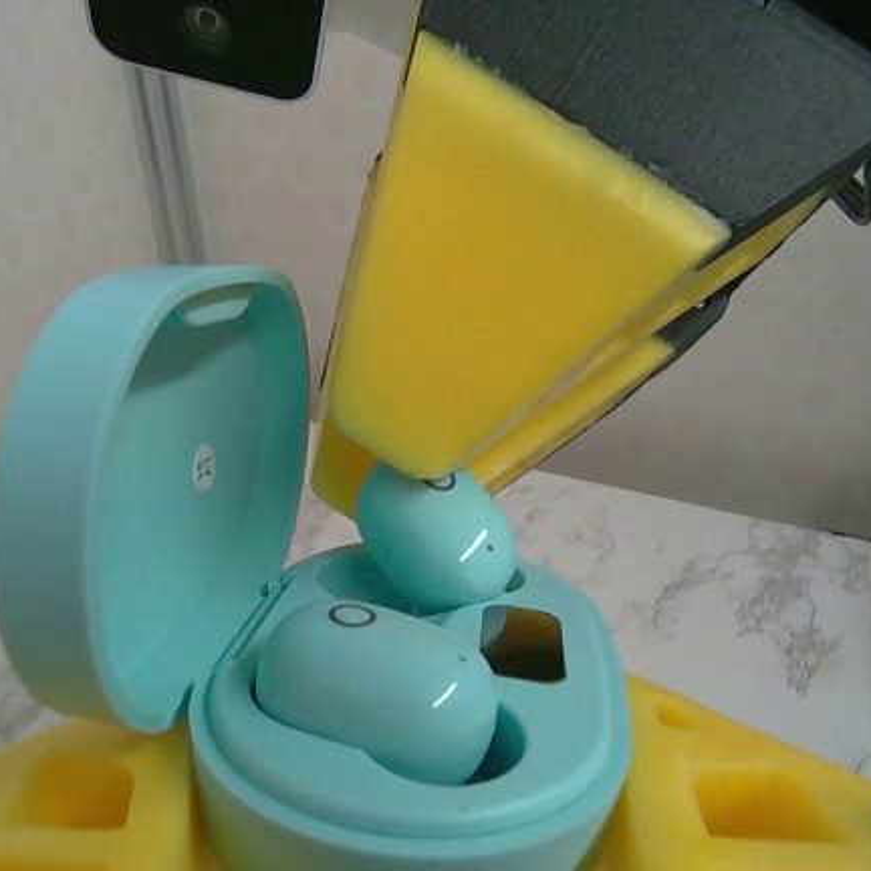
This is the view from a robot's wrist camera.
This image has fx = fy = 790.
**Let me check the distance from the earbud at [376, 680] to the mint-teal rounded plastic charging case at [152, 468].
[A] 7 centimeters
[B] 3 centimeters
[C] 5 centimeters
[D] 2 centimeters**
[B] 3 centimeters

**How long is the earbud at [376, 680] in reality? Measure in centimetres. No need to be exact.**
2 centimeters

